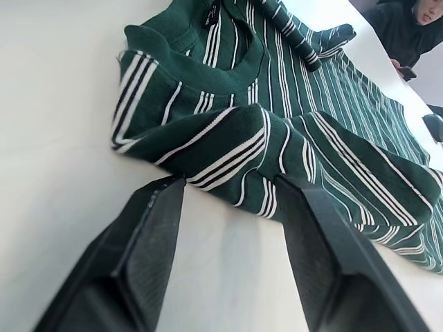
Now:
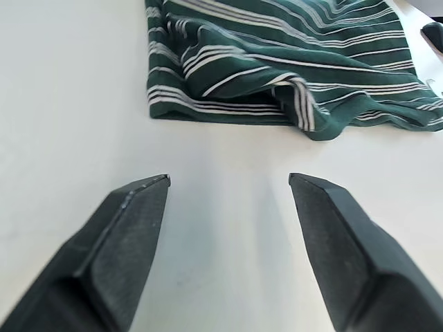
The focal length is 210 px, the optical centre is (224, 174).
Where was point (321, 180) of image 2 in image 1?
on the gripper
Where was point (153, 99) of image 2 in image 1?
moved
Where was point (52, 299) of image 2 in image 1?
on the gripper
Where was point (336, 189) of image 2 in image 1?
on the gripper
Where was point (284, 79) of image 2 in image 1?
moved
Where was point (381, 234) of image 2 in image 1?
on the gripper
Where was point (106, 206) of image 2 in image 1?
on the gripper
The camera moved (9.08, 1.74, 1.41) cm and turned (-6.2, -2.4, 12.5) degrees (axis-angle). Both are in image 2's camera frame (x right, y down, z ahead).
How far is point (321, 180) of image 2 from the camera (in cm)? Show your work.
In image 1: it moves with the camera, so can't triangulate
Depth by eye ≈ 8.1 cm
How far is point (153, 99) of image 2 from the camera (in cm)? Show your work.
In image 1: it moved, so can't triangulate
Depth by eye ≈ 12.4 cm
